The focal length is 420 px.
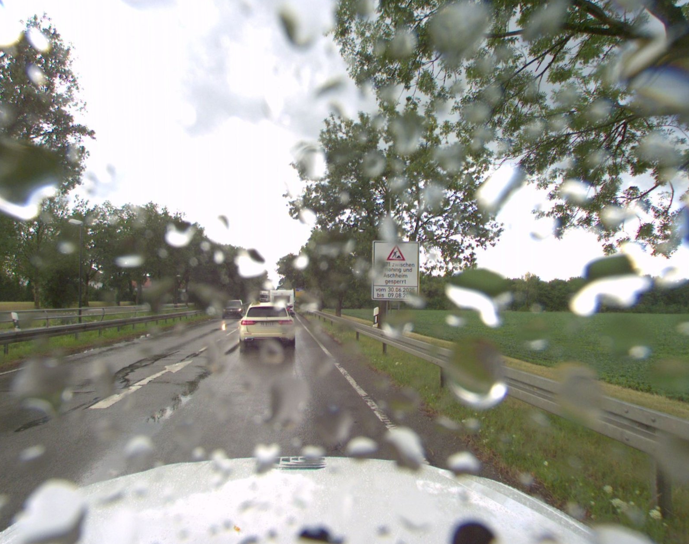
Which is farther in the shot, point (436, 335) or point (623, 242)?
point (436, 335)

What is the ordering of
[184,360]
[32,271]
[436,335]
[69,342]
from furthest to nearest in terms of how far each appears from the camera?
[32,271] > [436,335] > [69,342] > [184,360]

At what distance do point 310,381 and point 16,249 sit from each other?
37769mm

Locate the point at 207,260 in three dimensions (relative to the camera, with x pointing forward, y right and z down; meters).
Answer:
(61.02, -20.91, -1.69)

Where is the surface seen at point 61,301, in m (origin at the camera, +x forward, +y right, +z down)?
(44.44, -32.92, 3.30)

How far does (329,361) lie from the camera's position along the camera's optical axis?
10319mm

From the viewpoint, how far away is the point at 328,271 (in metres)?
40.7

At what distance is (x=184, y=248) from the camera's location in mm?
51052

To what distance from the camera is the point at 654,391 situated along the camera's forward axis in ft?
47.4

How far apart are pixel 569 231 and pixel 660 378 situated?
7873 millimetres

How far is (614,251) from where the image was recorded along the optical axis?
448 inches

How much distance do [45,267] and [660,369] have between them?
1819 inches

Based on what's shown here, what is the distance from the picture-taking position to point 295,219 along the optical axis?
87.1ft

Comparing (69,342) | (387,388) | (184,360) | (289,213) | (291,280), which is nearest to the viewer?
(387,388)

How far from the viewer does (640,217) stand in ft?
36.6

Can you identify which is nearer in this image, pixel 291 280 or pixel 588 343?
pixel 588 343

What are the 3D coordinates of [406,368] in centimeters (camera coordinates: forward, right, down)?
(871, 118, 195)

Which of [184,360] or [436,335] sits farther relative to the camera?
[436,335]

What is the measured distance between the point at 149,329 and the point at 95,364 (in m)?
11.8

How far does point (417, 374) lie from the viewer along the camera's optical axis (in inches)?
317

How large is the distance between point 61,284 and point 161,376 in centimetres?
4739

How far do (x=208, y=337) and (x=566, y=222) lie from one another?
42.5 ft

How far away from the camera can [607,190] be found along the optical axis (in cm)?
1179
